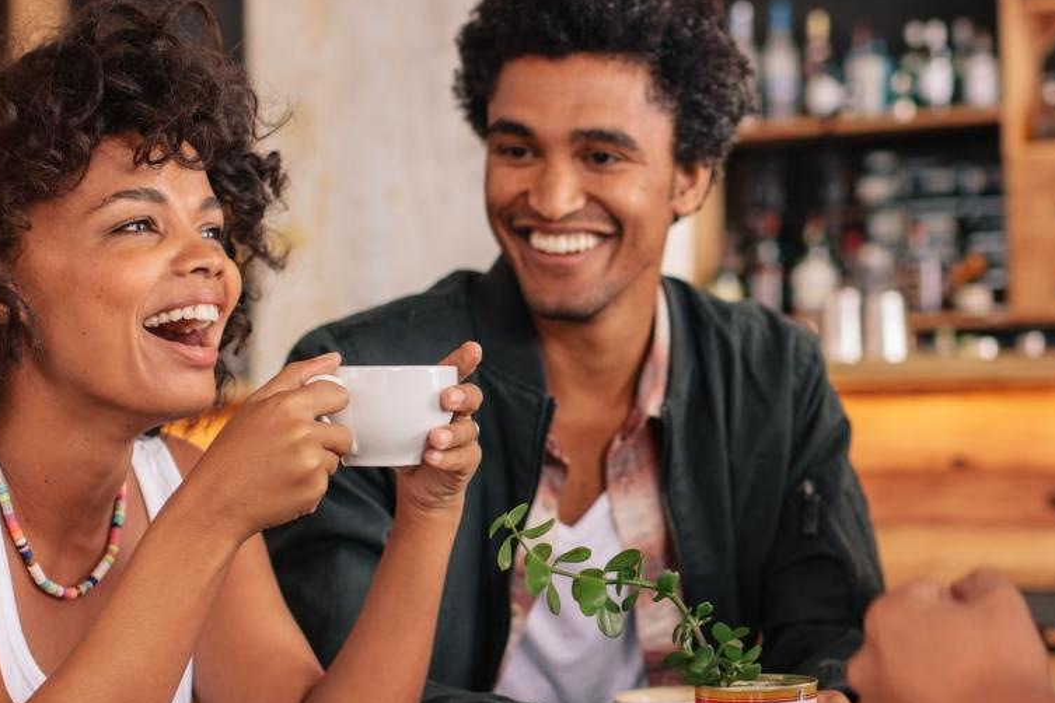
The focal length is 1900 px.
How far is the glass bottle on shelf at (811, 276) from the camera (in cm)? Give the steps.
Edge pixels: (823, 222), (796, 314)
True size ≈ 29.1 cm
Size in pixels = √((823 − 796)² + (314 − 222)²) = 96 px
Depth = focal length × true size ÷ size in pixels = 1900 × 29.1 ÷ 96 = 575.9 cm
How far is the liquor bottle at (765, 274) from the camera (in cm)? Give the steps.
Edge pixels: (767, 238), (767, 307)
True size ≈ 21.1 cm
Size in pixels = 307 − 238 = 69 px
Depth = focal length × true size ÷ size in pixels = 1900 × 21.1 ÷ 69 = 581.0 cm
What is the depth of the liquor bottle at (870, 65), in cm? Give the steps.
Edge pixels: (866, 25), (866, 117)
True size ≈ 27.5 cm
Size in pixels = 117 − 25 = 92 px
Depth = focal length × true size ÷ size in pixels = 1900 × 27.5 ÷ 92 = 567.9 cm
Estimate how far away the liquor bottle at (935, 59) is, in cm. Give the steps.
Edge pixels: (937, 18), (937, 109)
True size ≈ 26.8 cm
Size in pixels = 109 − 18 = 91 px
Depth = focal length × true size ÷ size in pixels = 1900 × 26.8 ÷ 91 = 559.6 cm
